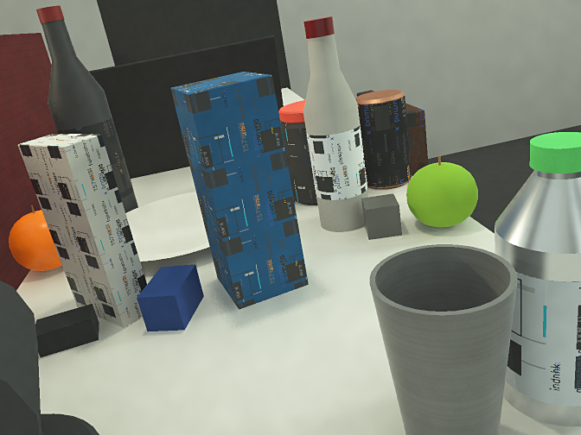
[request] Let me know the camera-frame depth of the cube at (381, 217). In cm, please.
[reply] 56 centimetres.
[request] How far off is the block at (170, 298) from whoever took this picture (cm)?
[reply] 45 centimetres.
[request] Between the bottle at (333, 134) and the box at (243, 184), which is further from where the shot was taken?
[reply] The bottle.
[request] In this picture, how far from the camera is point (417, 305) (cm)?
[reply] 31 centimetres.
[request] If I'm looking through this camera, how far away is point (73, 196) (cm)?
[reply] 44 centimetres.
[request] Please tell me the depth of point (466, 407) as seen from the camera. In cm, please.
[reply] 26 centimetres.
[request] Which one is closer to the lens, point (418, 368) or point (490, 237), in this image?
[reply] Point (418, 368).
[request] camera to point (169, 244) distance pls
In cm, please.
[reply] 64 centimetres.
